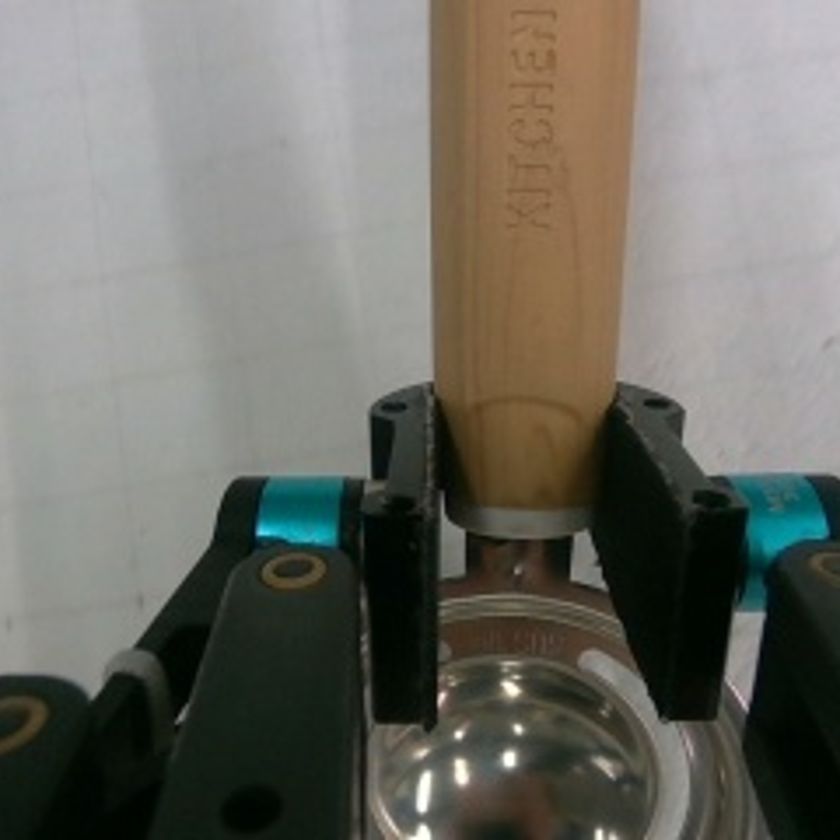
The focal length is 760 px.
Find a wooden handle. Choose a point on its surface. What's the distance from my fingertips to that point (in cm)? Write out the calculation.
Where the fingertips would meet: pixel (500, 477), depth ≈ 11.2 cm
Wooden handle: pixel (530, 57), depth ≈ 8.8 cm
Forward = object depth − fingertip depth = 8.8 − 11.2 = -2.4 cm
Right of the fingertips ≈ 0.2 cm
Down from the fingertips ≈ -5.1 cm
Straight-line distance = √(forward² + right² + down²) = √((-2.4)² + 0.2² + (-5.1)²) = 5.6 cm
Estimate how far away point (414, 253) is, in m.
0.14
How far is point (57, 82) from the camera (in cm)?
14.8
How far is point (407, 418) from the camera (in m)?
0.10
